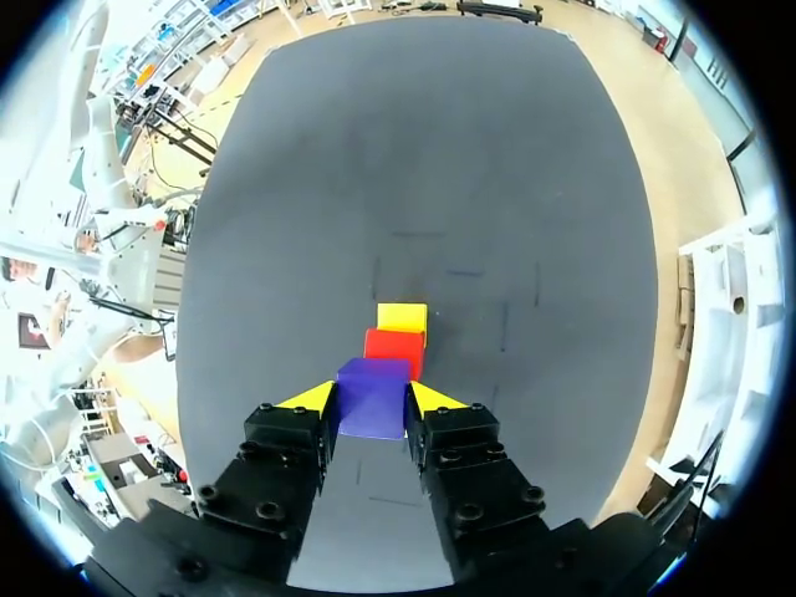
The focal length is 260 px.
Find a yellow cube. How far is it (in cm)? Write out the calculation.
Location: (401, 319)
Edge pixels: (377, 324), (425, 324)
Apparent size = 425 − 377 = 48 px
Actual size ≈ 3.0 cm
Distance = focal length × actual size ÷ apparent size = 260 × 3.0 ÷ 48 = 16.2 cm
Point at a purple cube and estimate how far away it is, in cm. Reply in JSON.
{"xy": [371, 401], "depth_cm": 10.2}
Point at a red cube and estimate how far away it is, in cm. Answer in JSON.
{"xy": [394, 352], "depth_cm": 12.4}
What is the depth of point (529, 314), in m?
0.224
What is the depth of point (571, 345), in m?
0.208
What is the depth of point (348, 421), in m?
0.102
